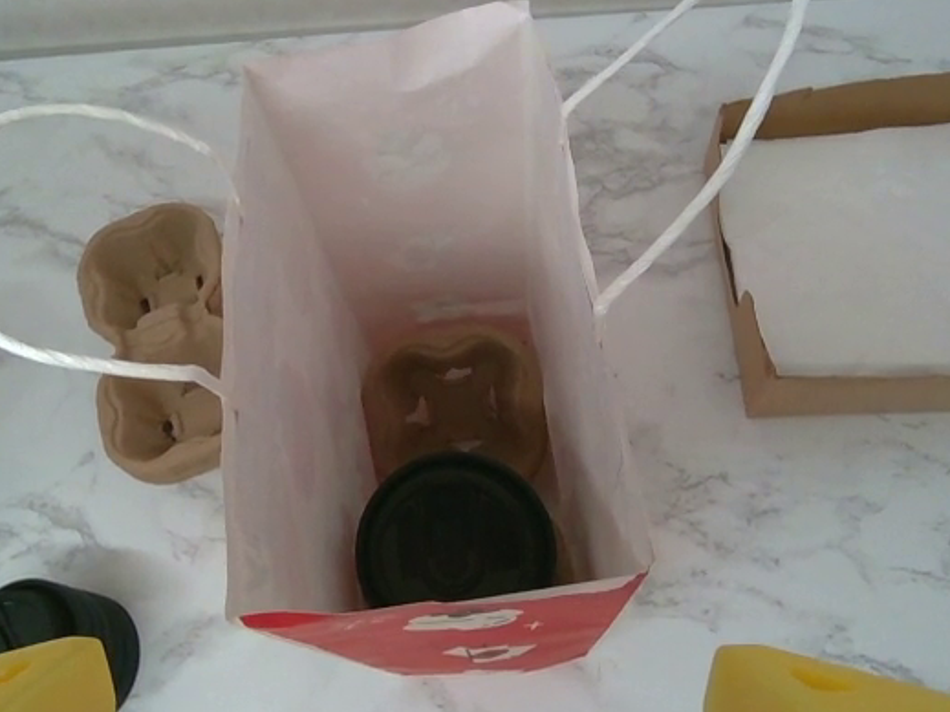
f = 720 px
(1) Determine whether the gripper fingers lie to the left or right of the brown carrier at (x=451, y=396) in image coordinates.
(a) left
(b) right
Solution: a
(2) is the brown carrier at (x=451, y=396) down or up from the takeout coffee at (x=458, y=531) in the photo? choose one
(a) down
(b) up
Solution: b
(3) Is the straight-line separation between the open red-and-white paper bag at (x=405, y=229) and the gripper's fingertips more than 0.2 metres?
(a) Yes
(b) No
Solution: a
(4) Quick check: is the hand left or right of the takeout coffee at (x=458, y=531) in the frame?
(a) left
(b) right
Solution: a
